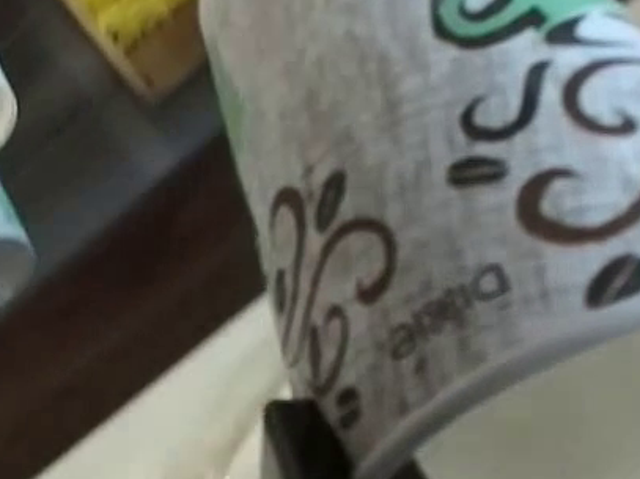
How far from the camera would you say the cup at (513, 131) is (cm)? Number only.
15.8
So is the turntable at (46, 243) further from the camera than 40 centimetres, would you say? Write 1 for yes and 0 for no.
can't see any turntable
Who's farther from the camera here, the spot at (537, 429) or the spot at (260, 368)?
spot at (260, 368)
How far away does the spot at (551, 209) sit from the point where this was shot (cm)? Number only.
14.9
